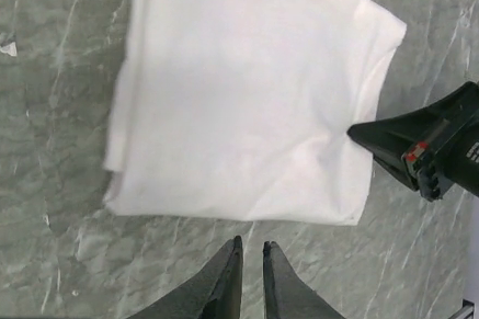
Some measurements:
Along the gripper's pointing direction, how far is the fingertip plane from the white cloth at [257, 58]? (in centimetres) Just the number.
21.7
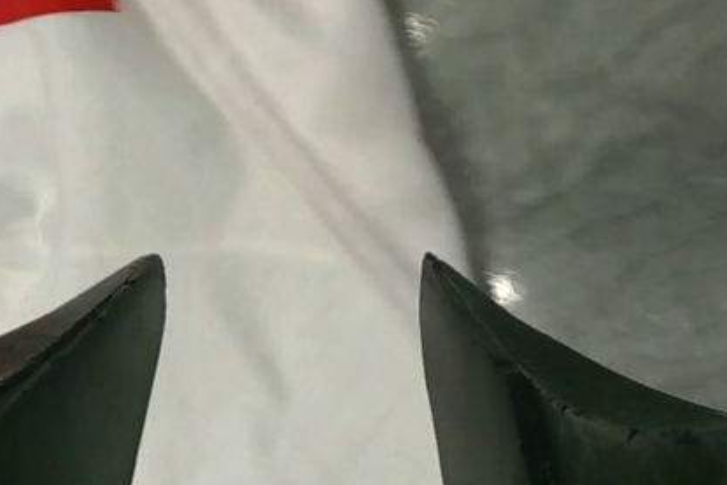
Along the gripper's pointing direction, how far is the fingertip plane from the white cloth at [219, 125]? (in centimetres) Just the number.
8.6
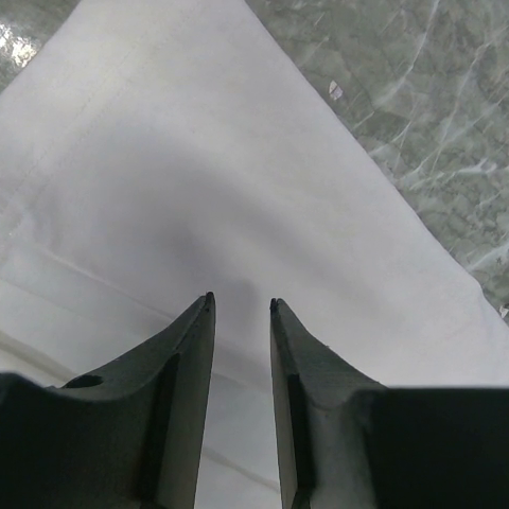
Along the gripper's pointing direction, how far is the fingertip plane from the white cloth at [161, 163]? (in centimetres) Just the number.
4.4
